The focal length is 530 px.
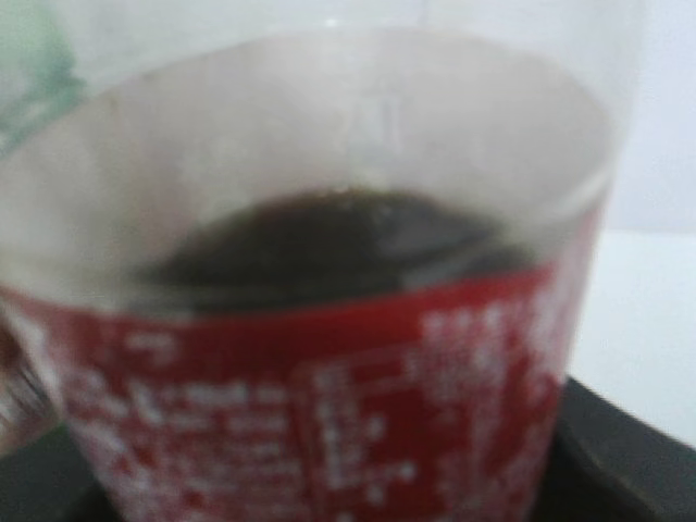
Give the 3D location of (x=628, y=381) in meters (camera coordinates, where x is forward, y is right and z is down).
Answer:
(0.245, 0.127, 0.064)

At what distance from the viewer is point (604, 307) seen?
0.942 ft

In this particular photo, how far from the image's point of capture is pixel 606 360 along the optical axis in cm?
25.7

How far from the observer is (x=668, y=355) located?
25.4 cm

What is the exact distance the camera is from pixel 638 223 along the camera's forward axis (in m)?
0.34

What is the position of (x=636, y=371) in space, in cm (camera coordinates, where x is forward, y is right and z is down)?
(24.9, 13.2, 6.0)

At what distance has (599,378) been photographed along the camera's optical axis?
24.9 centimetres

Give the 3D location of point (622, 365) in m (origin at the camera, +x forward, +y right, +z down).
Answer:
(0.253, 0.128, 0.059)

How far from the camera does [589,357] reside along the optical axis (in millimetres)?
260

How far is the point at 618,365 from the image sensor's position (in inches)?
9.98

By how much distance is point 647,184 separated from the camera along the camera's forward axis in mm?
322

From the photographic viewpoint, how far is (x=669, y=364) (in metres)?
0.25
